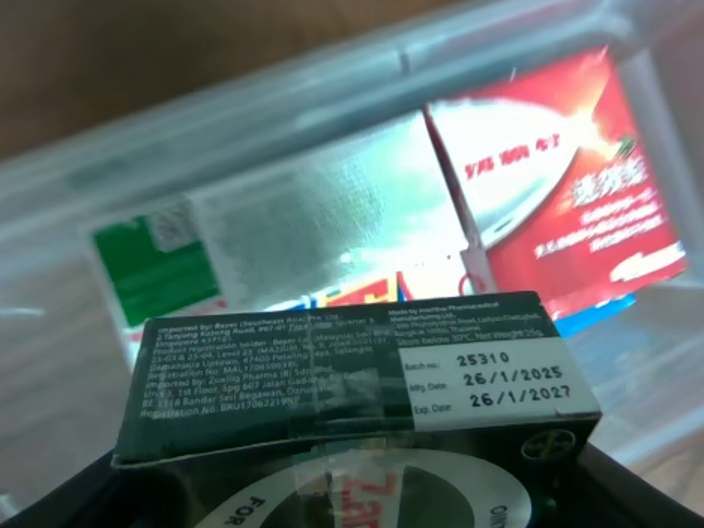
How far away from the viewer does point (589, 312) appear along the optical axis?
17.5 centimetres

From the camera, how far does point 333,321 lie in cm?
7.5

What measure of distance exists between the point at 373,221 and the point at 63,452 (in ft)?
0.54

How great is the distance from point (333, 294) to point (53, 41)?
161mm

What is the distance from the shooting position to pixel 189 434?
6.3 cm

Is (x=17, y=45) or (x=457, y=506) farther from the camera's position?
(x=17, y=45)

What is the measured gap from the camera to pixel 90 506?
6.1 cm

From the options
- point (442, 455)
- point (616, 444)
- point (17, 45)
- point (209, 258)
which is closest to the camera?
point (442, 455)

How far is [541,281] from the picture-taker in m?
0.16

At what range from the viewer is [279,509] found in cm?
7.0

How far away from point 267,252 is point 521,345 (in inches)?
3.94

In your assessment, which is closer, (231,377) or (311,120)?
(231,377)

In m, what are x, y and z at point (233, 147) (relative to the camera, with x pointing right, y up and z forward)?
(-0.052, 0.051, 0.212)

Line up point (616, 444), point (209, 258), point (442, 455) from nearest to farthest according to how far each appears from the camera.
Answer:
1. point (442, 455)
2. point (209, 258)
3. point (616, 444)

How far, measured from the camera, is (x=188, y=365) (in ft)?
0.23

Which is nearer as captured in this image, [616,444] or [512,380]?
[512,380]

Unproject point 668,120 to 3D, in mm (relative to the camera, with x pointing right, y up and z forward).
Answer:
(159, 72, 247)

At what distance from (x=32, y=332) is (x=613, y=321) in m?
0.27

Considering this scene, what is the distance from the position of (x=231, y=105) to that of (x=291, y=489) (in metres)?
0.18

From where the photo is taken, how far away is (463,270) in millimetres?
166

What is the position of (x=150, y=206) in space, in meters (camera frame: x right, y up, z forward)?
(-0.063, 0.018, 0.150)

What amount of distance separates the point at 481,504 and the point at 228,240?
0.354 feet

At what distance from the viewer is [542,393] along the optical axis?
0.219 feet
